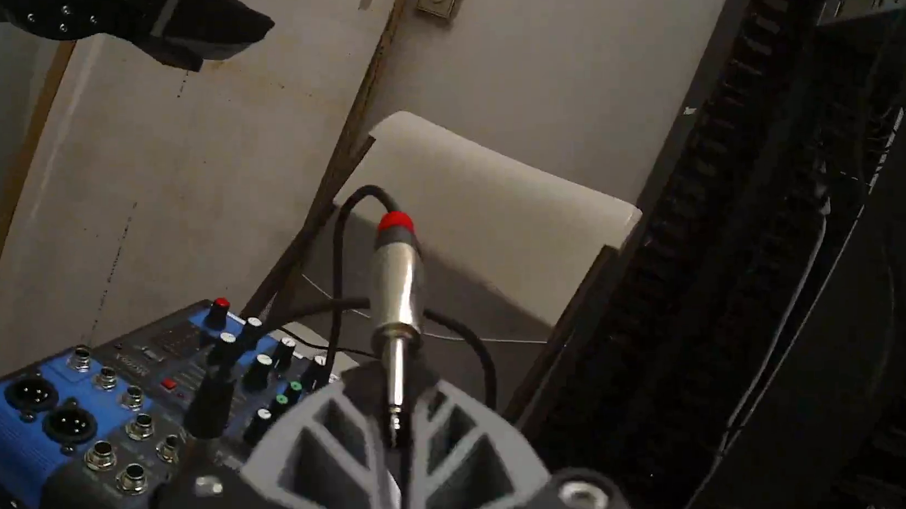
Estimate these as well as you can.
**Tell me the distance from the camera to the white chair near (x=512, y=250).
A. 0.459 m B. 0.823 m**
B

